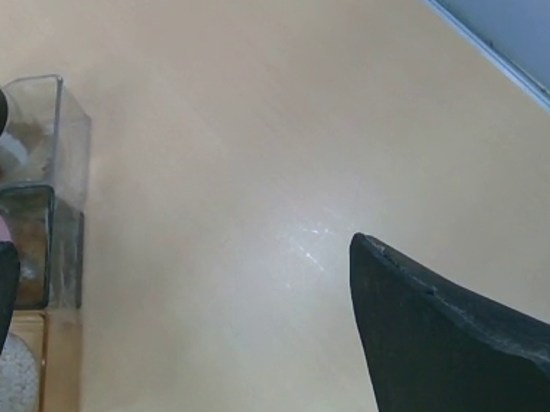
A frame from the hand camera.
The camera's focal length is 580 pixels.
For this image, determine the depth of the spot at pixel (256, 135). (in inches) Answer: Depth: 17 in.
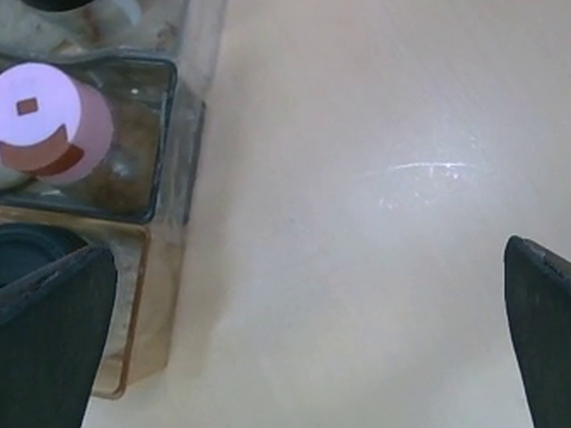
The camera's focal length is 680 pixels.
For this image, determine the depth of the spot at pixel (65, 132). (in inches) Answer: Depth: 11 in.
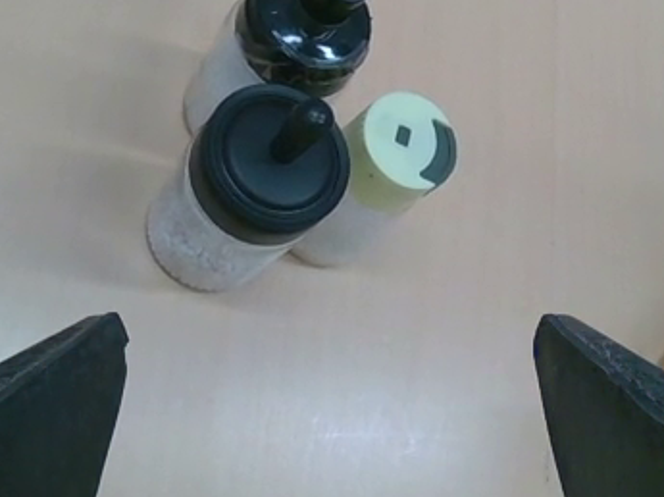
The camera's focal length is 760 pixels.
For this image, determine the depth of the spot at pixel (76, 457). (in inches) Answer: Depth: 5 in.
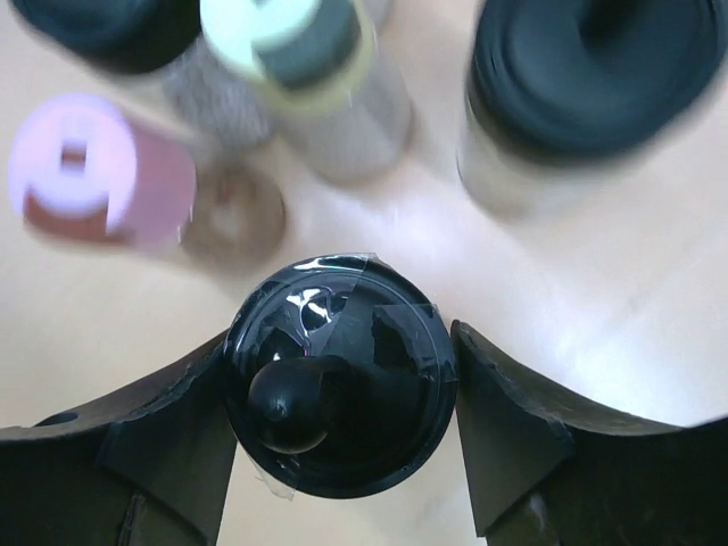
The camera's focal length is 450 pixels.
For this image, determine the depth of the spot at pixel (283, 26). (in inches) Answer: Depth: 5 in.
